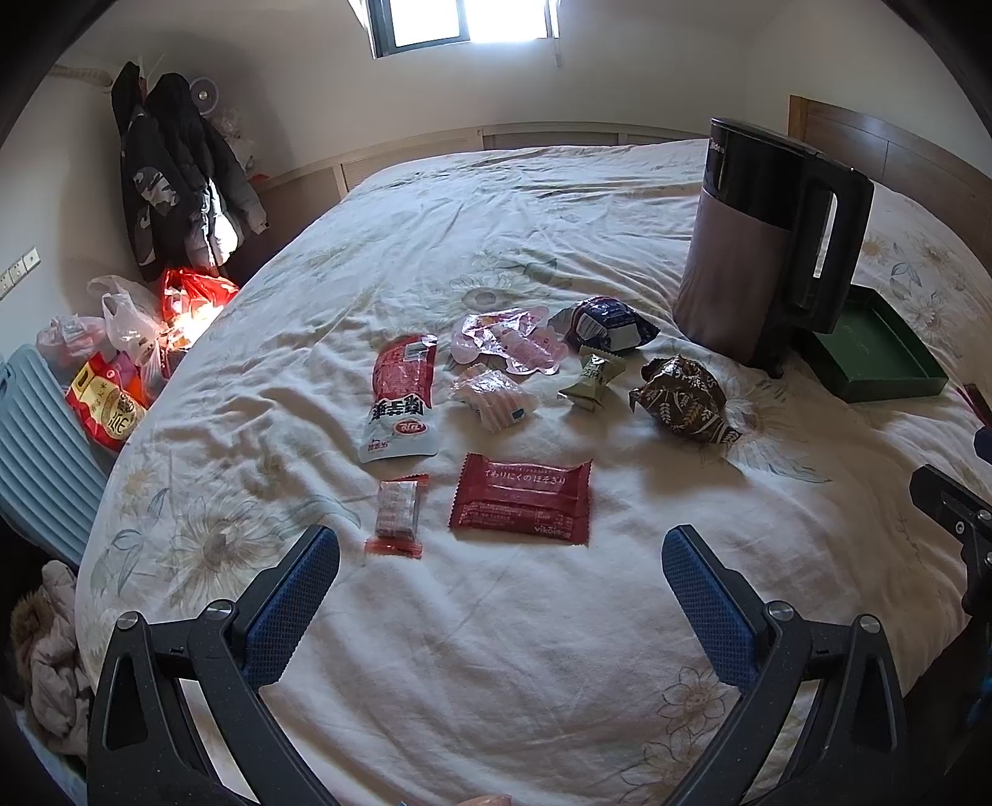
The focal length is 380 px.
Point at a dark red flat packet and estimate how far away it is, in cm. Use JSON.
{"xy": [522, 502], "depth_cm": 23.1}
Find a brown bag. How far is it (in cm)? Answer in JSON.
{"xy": [685, 400], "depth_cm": 24.1}
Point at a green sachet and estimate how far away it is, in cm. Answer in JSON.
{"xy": [593, 377], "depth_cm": 27.2}
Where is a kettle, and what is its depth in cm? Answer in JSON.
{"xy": [769, 248], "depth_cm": 24.2}
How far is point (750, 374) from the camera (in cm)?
30.4
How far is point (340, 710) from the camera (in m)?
0.147
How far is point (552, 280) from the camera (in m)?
0.429
